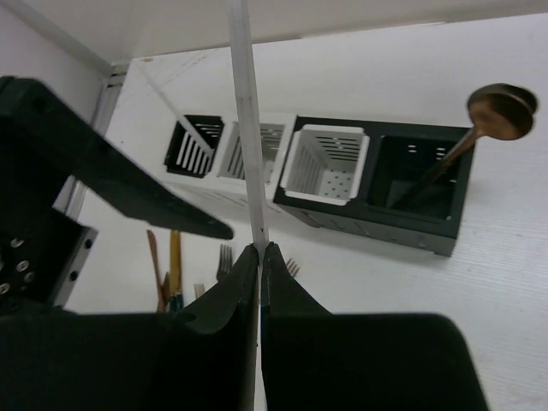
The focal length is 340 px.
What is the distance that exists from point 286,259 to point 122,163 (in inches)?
13.77

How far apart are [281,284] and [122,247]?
0.62m

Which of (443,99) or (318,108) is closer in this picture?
(443,99)

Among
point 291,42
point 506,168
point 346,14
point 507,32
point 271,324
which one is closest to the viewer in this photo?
point 271,324

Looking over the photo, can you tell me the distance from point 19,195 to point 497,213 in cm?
45.3

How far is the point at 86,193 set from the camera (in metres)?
0.72

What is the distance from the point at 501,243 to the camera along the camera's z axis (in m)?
0.39

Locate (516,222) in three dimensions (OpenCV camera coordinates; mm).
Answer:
(279, 16, 387)

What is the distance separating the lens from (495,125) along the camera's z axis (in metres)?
0.27

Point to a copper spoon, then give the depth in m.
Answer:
[501,111], 0.256 m

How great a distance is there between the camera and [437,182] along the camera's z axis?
0.41 metres

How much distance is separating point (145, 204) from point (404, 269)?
0.34m

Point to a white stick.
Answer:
(242, 103)

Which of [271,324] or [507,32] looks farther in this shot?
[507,32]

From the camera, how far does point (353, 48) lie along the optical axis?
539 millimetres

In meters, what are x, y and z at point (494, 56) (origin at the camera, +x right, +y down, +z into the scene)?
(0.291, -0.201, 0.445)

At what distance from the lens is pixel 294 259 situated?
1.602 feet

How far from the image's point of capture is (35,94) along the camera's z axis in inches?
5.61

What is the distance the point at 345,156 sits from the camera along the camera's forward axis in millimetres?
432
